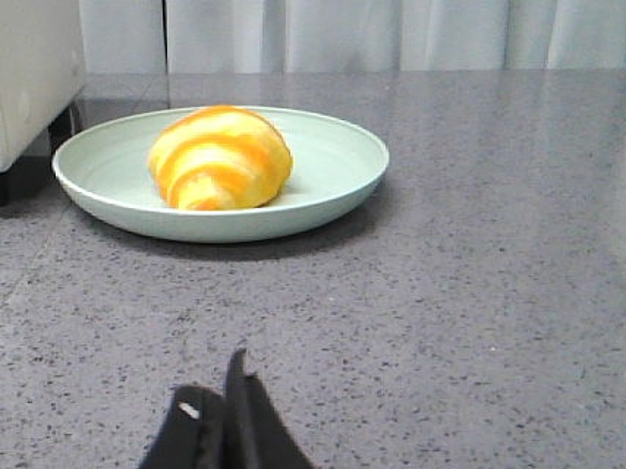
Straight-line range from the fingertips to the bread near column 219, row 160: 27.7cm.
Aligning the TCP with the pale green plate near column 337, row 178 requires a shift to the right.
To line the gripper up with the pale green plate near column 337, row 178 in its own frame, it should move 7.4cm right and 4.7cm down.
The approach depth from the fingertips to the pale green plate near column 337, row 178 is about 32.7cm.
